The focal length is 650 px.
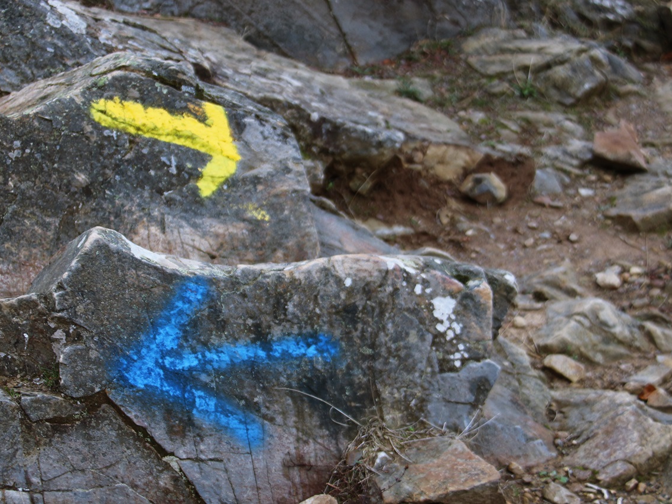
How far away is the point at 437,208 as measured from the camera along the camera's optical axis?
5.39 metres

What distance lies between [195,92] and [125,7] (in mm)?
3005

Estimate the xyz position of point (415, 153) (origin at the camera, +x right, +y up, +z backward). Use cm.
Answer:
(66, 81, -542)

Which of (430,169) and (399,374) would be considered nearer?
(399,374)

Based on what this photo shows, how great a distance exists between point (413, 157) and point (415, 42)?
2.12 m

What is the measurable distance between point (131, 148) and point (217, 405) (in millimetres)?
1317

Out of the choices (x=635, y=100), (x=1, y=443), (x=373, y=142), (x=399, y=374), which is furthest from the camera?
(x=635, y=100)

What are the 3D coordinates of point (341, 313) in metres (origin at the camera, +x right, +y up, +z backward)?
(0.02, -0.22, -2.37)

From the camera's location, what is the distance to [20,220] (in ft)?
8.93

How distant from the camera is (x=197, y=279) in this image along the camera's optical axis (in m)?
2.27

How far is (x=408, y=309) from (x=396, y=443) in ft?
1.61

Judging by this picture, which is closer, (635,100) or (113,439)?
(113,439)

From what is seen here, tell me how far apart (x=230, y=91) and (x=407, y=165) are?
2.16m

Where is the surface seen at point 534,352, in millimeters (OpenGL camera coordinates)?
(1187, -601, -3918)

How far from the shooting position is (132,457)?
2174mm

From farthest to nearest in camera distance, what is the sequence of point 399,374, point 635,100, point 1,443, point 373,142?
1. point 635,100
2. point 373,142
3. point 399,374
4. point 1,443

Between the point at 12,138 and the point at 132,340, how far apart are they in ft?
3.81

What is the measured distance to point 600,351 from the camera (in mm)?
3860

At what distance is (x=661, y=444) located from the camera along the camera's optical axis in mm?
2742

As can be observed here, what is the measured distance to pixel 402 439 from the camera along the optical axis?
2.40 m

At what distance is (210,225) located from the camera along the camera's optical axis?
300cm

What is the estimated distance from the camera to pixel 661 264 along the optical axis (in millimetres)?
4737

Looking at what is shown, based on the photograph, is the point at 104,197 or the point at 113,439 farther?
the point at 104,197
